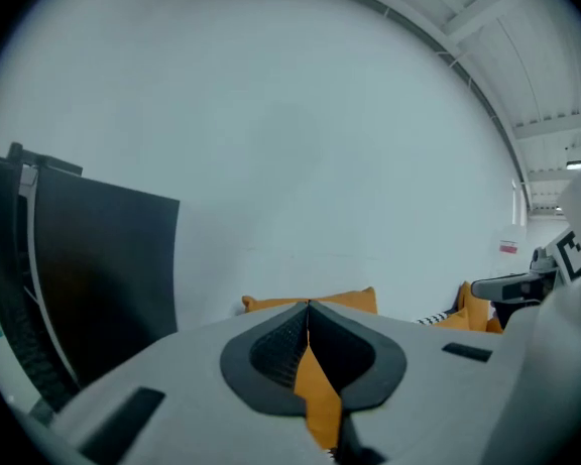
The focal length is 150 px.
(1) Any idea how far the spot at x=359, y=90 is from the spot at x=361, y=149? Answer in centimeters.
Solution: They're about 25.9 centimeters apart.
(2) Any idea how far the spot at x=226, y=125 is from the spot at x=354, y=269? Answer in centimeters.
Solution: They're about 58.3 centimeters apart.
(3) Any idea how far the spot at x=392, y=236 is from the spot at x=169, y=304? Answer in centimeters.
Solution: They're about 74.9 centimeters apart.
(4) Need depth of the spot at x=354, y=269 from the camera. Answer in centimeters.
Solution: The spot at x=354, y=269 sits about 46.5 centimeters away.
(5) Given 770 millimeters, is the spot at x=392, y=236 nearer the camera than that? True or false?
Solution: true
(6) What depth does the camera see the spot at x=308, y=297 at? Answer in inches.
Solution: Roughly 17.5 inches.
